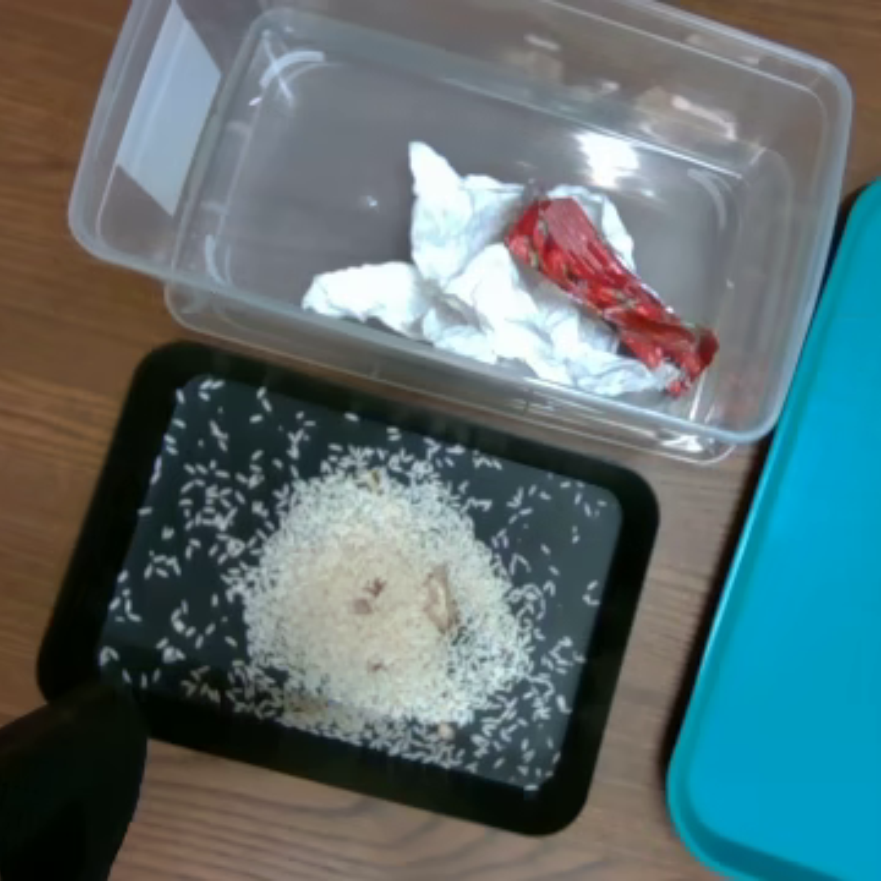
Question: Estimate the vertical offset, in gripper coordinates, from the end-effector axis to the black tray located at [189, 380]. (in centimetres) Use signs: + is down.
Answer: 8

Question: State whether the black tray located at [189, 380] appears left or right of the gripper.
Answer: left

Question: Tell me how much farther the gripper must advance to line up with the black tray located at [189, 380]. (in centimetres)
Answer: 32

